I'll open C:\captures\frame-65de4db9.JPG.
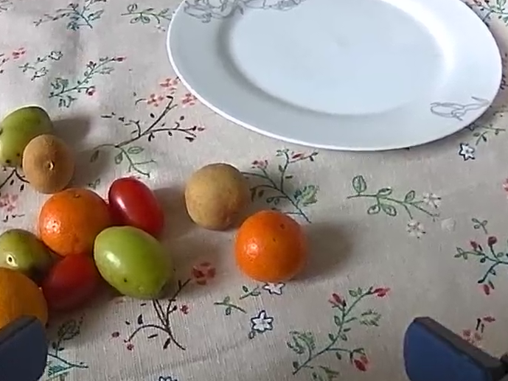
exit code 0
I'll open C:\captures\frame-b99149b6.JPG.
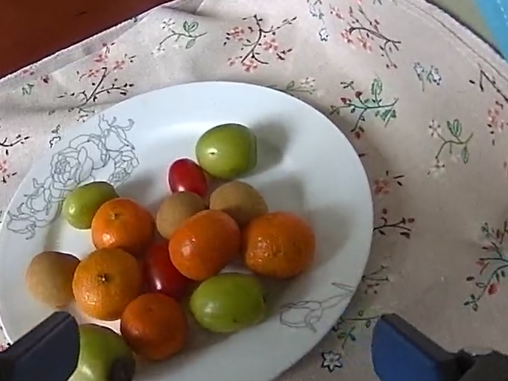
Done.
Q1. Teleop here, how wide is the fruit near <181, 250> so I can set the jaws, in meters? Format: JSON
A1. {"answer_m": 0.033}

